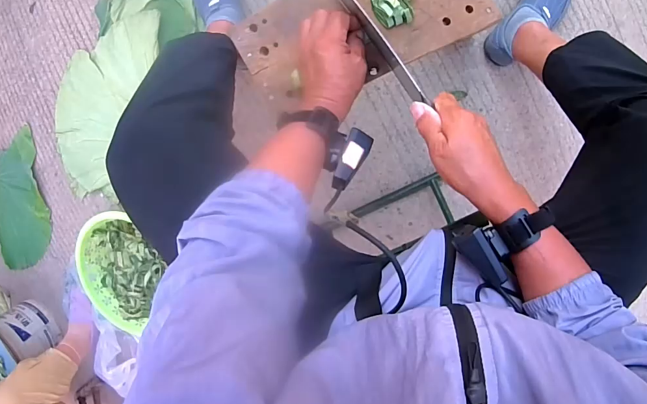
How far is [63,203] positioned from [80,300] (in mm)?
280

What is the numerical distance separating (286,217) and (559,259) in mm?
275

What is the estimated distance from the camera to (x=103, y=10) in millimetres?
757

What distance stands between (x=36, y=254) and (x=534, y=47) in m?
1.360

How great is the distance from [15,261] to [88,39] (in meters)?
0.762

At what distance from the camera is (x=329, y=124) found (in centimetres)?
42.6

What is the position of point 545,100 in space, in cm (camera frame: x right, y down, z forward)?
(44.7, -20.5, 69.8)

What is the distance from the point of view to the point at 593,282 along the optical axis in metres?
0.331

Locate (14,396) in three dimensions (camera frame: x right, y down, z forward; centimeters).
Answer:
(-71.8, 45.6, 64.3)

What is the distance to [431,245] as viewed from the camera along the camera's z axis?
0.445 meters

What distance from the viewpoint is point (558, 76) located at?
0.485 meters

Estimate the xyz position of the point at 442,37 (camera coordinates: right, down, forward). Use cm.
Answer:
(16.1, -22.1, 49.0)

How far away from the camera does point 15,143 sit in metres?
0.891

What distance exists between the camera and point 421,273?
0.432m

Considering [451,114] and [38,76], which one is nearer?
[451,114]

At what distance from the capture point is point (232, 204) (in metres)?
0.342

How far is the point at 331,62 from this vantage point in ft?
1.434

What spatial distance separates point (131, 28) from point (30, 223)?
2.165ft

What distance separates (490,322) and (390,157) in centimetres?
57.1
